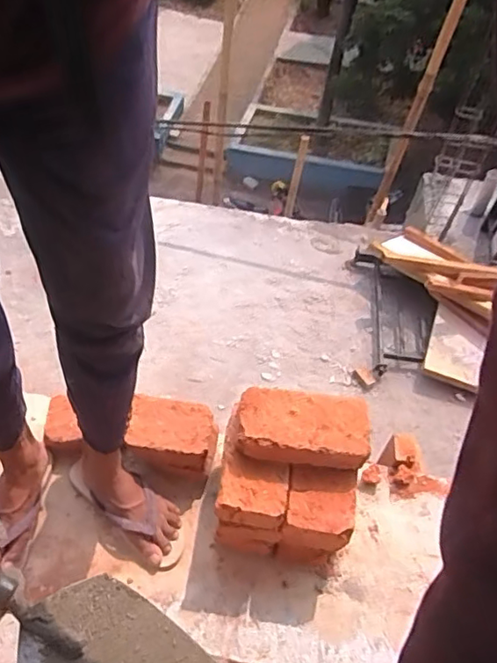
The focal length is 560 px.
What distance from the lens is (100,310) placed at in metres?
0.614

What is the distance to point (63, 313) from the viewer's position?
2.132 feet

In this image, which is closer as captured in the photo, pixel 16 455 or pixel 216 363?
pixel 16 455

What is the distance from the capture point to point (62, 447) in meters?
0.974

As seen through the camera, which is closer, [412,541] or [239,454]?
[239,454]

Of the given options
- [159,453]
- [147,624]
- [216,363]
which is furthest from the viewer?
[216,363]

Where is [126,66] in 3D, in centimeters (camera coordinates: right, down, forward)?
(-10.6, -21.6, 51.8)

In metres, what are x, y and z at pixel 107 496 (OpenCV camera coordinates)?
(-0.235, 0.276, 0.888)

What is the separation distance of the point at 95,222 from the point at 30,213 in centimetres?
7.6

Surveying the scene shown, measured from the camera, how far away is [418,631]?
0.696 feet

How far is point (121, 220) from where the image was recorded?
1.925 ft

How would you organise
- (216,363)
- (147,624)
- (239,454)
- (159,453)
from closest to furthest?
1. (147,624)
2. (239,454)
3. (159,453)
4. (216,363)

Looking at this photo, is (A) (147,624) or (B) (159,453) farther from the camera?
(B) (159,453)

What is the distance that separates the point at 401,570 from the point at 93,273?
71.6 centimetres

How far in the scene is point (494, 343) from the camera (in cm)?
23.4

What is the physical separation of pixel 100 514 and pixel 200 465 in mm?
194

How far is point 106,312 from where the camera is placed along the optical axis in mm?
617

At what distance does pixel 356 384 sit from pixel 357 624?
198.9 cm

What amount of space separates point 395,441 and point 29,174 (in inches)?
31.00

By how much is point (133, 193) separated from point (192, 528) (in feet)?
1.919

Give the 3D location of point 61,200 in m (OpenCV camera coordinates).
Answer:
(-0.180, -0.119, 0.553)

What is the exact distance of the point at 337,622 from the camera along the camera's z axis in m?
0.855

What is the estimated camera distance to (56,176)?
54.2 cm
